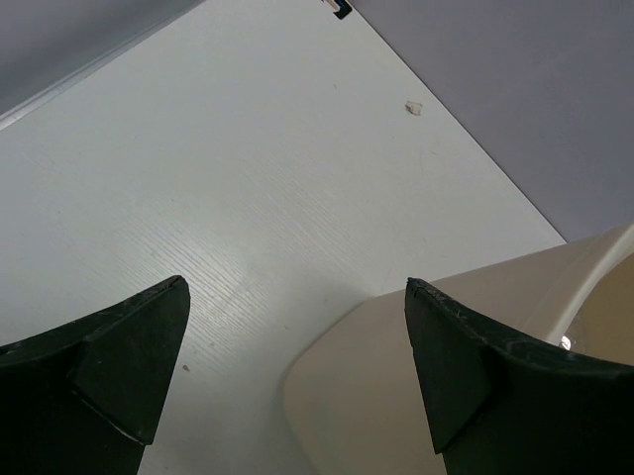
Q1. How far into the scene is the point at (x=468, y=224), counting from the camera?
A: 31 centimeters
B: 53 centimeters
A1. B

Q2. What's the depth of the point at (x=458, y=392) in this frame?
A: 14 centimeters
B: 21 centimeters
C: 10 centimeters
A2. C

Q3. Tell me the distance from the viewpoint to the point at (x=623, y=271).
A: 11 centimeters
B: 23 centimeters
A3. B

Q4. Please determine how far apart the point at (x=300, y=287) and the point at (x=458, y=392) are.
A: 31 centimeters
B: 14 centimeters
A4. A

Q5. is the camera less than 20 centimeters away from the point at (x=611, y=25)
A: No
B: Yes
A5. A

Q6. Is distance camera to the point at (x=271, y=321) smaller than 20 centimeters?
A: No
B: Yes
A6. A

